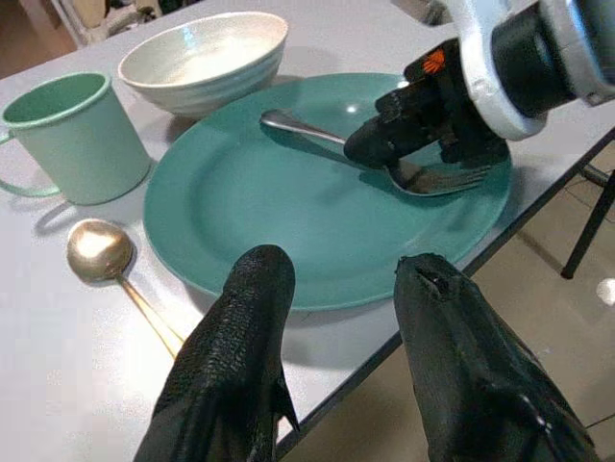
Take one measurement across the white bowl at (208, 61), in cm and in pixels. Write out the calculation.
Actual size ≈ 14.4 cm
Edge pixels: (141, 95), (286, 22)
Size in pixels = √((286 - 141)² + (95 - 22)²) = 162 px
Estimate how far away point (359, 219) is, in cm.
24.5
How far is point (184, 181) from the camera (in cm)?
26.9
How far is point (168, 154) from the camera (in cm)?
27.9
